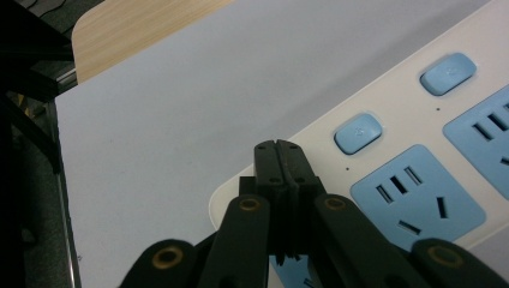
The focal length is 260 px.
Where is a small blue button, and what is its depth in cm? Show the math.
Location: (358, 132)
Edges: (339, 145), (375, 120)
Apparent size = √((375 - 339)² + (145 - 120)²) = 44 px
True size ≈ 1.8 cm
Distance from the camera = focal length × true size / apparent size = 260 × 1.8 / 44 = 10.6 cm
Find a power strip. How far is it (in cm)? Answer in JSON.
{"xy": [383, 180], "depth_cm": 10.2}
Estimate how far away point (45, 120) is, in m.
1.163
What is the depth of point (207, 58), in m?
0.175
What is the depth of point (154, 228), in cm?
15.6
